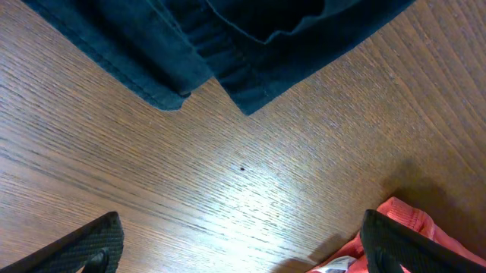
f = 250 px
Q1. If I slice the image with a vertical cut through the gripper, which piece, left or right, would contain the small white label at <342, 262>?
A1. right

Q2. Would pushing the small white label at <342, 262> toward the gripper mean moving it rightward in the camera's view?
A2. no

Q3. To keep a napkin apart from the navy garment at <165, 44>, which side of the photo, right or left, should it be placed on?
A3. right

